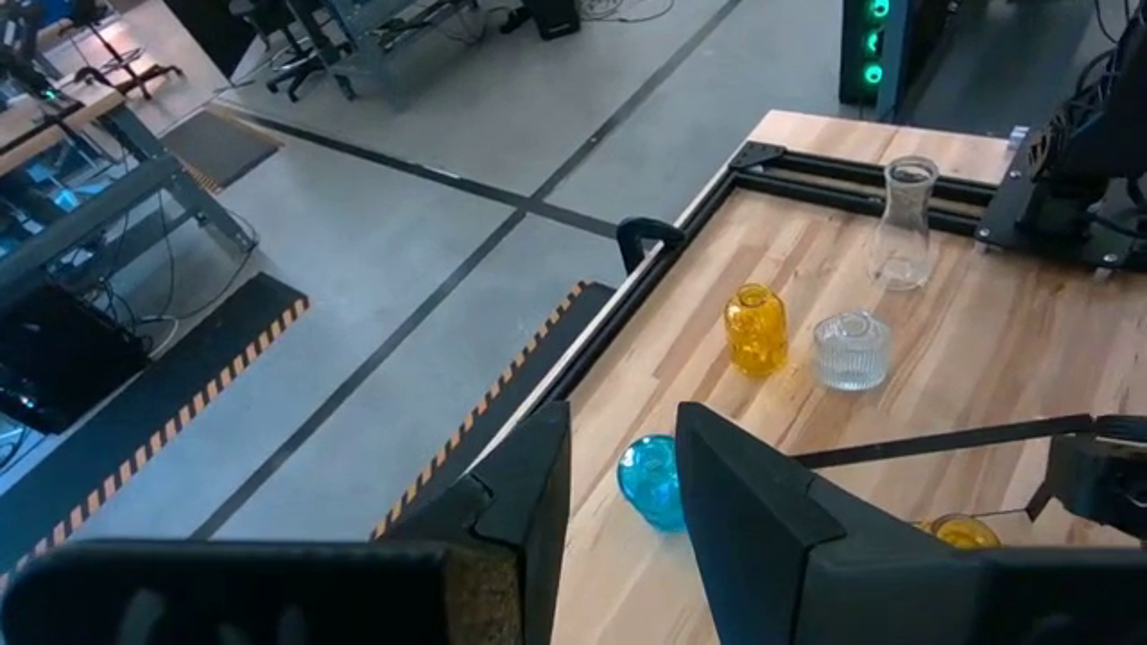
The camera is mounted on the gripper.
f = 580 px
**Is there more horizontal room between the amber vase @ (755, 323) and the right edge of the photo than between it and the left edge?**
No

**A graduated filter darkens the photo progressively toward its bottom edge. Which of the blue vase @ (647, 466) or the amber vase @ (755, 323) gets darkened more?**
The blue vase

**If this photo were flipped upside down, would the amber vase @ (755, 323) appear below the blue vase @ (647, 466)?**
Yes

